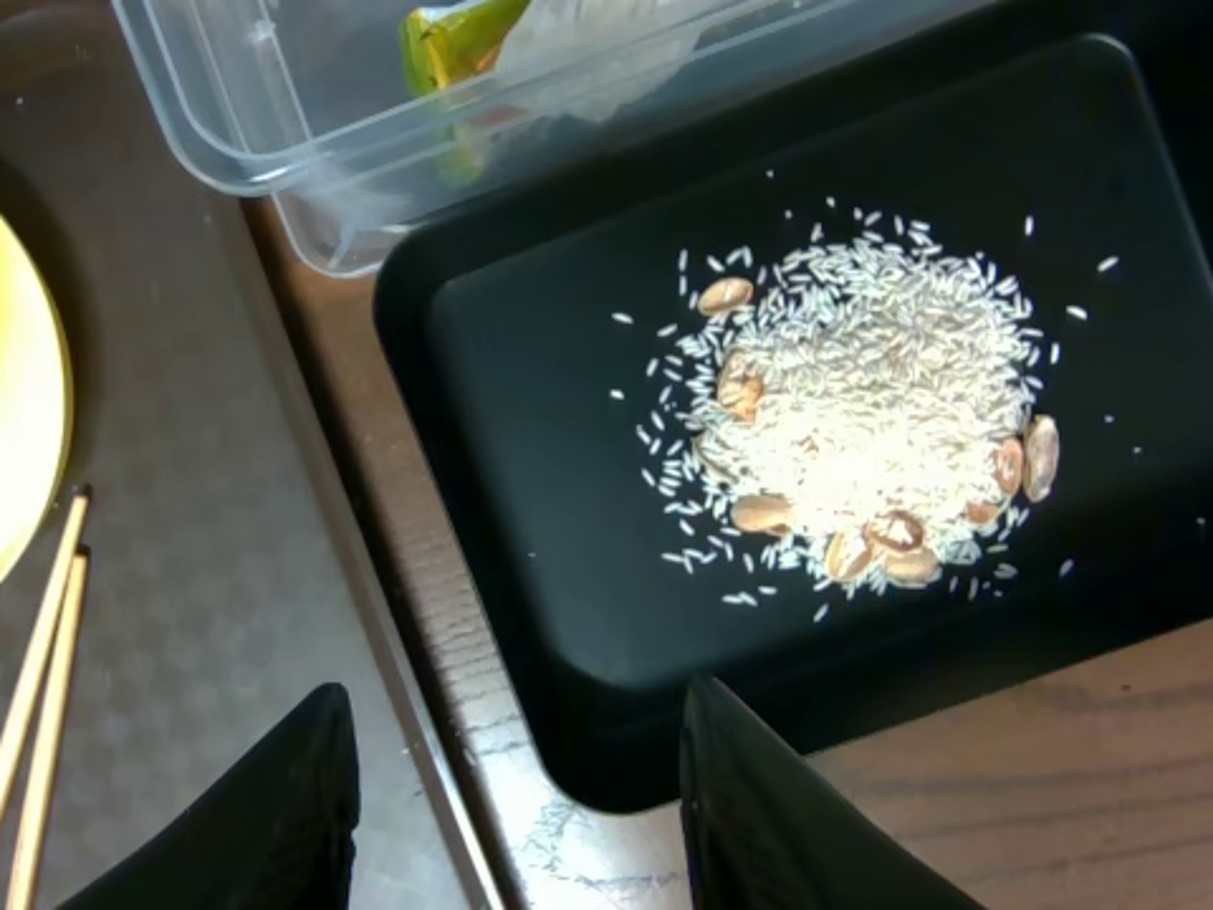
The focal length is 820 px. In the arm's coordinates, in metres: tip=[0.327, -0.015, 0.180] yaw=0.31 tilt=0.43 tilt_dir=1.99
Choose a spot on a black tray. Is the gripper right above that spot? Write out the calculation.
Black tray: at (1108, 117)
Going straight down, the gripper lands at: (532, 551)
Gap right in the image ≈ 0.188 m
Gap up in the image ≈ 0.145 m
Image right, in the arm's axes = (cos(yaw), sin(yaw)) = (cos(0.31), sin(0.31)) = (0.952, 0.305)
Image up, in the arm's axes = (-sin(yaw), cos(yaw)) = (-0.305, 0.952)
Move = gap right · image right + gap up · image up = 0.188 · (0.952, 0.305) + 0.145 · (-0.305, 0.952) = (0.135, 0.195) m
Goal = tip + move = (0.327, -0.015) + (0.135, 0.195) = (0.462, 0.180) m
Distance to move = √(0.135² + 0.195²) = 0.237 m
Lined up (within 0.02 m)? 0.237 ≥ 0.02, so no
